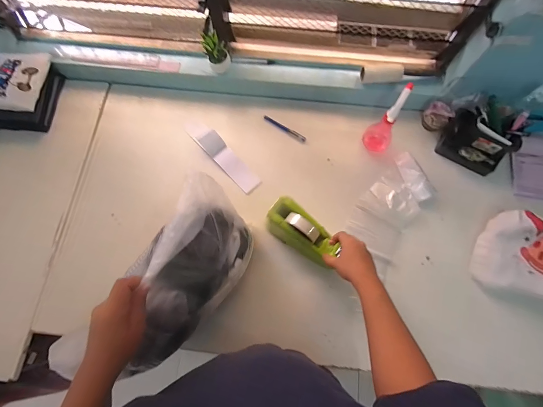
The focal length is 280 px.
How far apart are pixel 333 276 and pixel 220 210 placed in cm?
35.2

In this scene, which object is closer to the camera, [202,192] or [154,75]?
[202,192]

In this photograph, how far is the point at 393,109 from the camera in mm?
633

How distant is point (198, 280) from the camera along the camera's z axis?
431 mm

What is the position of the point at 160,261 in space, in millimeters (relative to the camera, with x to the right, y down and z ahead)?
(-154, 81, 382)

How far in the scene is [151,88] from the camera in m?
0.822

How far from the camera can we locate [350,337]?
2.048 ft

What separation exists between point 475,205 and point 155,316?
0.775m

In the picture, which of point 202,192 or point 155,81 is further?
point 155,81

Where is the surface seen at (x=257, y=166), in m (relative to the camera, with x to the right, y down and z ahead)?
(-0.038, -0.101, 0.751)

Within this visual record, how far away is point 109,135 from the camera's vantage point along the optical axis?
0.798 metres

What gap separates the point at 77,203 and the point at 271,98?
1.974ft

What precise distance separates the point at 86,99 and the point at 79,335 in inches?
27.76

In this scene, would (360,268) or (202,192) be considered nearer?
(202,192)

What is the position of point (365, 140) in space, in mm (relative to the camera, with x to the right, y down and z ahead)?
(258, -174, 758)

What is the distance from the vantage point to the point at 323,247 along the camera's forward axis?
0.630 meters

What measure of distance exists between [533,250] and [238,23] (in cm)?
92.7

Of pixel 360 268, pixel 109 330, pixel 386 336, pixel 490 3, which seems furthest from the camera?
pixel 490 3

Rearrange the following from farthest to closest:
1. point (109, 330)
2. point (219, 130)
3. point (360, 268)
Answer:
point (219, 130) > point (360, 268) > point (109, 330)

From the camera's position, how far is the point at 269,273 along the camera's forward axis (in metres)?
0.688

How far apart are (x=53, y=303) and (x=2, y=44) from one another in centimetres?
71.1

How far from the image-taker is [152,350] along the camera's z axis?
420 mm

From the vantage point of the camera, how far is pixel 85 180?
744 mm
